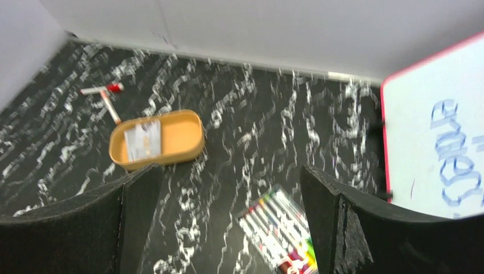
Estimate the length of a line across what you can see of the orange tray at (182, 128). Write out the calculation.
True size ≈ 19.1 cm
Edge pixels: (109, 149), (202, 132)
Size in the image = √((202 - 109)² + (149 - 132)²) = 95 px
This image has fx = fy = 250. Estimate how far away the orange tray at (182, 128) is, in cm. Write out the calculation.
Depth = focal length · true size / size in the image = 250 · 19.1 / 95 = 50.3 cm
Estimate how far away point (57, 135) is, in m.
0.58
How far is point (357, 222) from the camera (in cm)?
7.7
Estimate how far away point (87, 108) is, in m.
0.61
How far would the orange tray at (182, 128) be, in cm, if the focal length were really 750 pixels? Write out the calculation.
Depth = focal length · true size / size in the image = 750 · 19.1 / 95 = 150.8 cm
